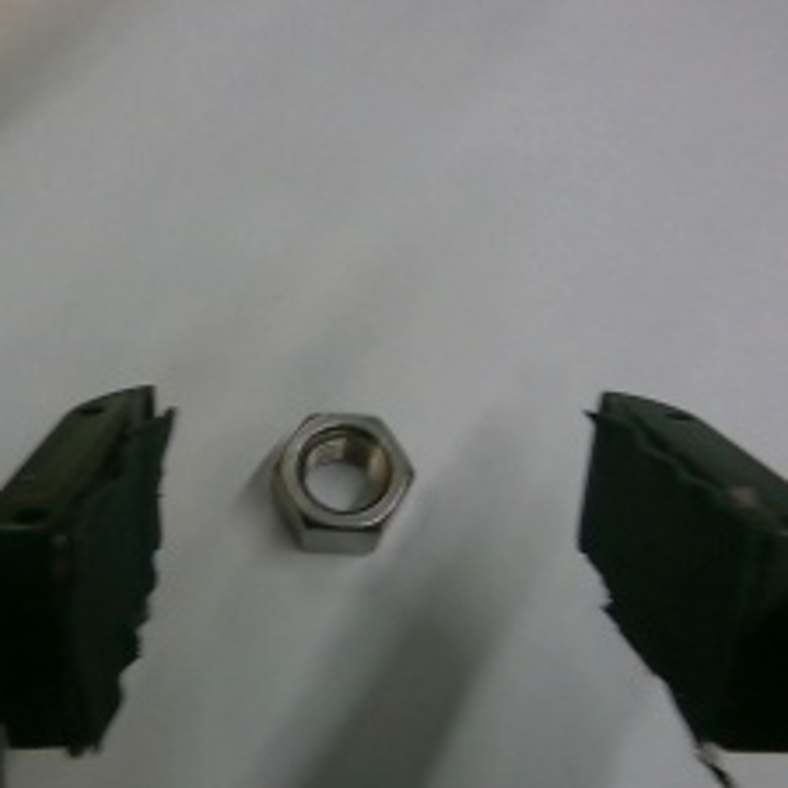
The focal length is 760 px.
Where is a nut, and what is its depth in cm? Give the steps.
Position in the image: (334, 439)
Opposite edges: (343, 415), (343, 551)
Size in pixels = 551 − 415 = 136 px
Physical size ≈ 2.2 cm
Distance = focal length × physical size / size in pixels = 760 × 2.2 / 136 = 12.3 cm
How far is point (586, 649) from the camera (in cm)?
12.2
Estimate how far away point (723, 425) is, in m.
0.142
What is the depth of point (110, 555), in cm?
7.8
